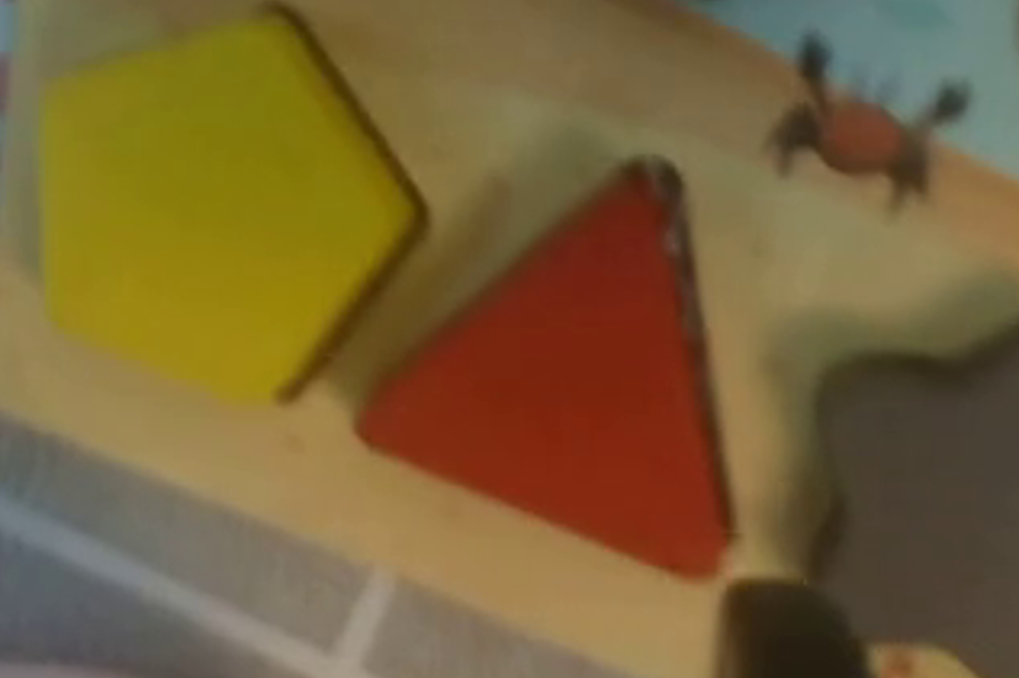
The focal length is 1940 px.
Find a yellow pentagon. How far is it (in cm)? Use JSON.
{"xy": [220, 200], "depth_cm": 18.6}
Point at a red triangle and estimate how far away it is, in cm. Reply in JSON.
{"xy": [570, 374], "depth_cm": 18.3}
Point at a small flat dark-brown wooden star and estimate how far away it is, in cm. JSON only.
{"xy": [1017, 493], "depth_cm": 17.5}
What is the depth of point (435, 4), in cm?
18.4
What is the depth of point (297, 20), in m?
0.187
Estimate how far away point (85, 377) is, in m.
0.200
